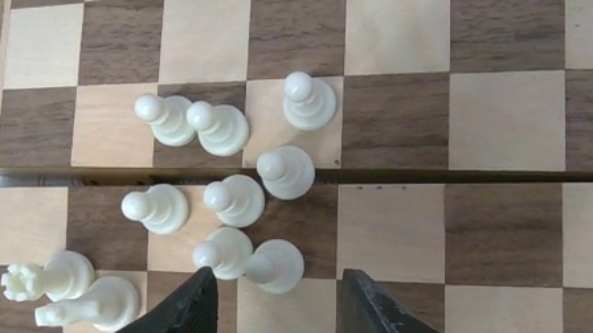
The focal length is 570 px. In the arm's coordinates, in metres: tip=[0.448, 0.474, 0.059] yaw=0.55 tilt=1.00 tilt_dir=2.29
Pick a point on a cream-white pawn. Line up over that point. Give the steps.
Cream-white pawn: at (155, 206)
Where the gripper would land: (297, 279)
Offset right in the image ≈ -0.040 m
Offset up in the image ≈ 0.021 m
Image right, in the arm's axes = (cos(yaw), sin(yaw)) = (cos(0.55), sin(0.55)) = (0.853, 0.523)
Image up, in the arm's axes = (-sin(yaw), cos(yaw)) = (-0.523, 0.853)
Move = offset right * image right + offset up * image up = -0.040 * (0.853, 0.523) + 0.021 * (-0.523, 0.853) = (-0.045, -0.003) m
Goal = tip + move = (0.448, 0.474) + (-0.045, -0.003) = (0.403, 0.471) m
Distance to move = sqrt((-0.045)^2 + (-0.003)^2) = 0.045 m
Lined up before the move (within 0.02 m)? 0.045 >= 0.02, so no
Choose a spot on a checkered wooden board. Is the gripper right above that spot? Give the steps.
Checkered wooden board: at (592, 282)
Where the gripper would land: (297, 279)
Offset right in the image ≈ 0.079 m
Offset up in the image ≈ -0.001 m
Image right, in the arm's axes = (cos(yaw), sin(yaw)) = (cos(0.55), sin(0.55)) = (0.853, 0.523)
Image up, in the arm's axes = (-sin(yaw), cos(yaw)) = (-0.523, 0.853)
Move = offset right * image right + offset up * image up = 0.079 * (0.853, 0.523) + (-0.001) * (-0.523, 0.853) = (0.068, 0.040) m
Goal = tip + move = (0.448, 0.474) + (0.068, 0.040) = (0.516, 0.514) m
Distance to move = sqrt(0.068^2 + 0.040^2) = 0.079 m
Lined up (within 0.02 m)? 0.079 >= 0.02, so no
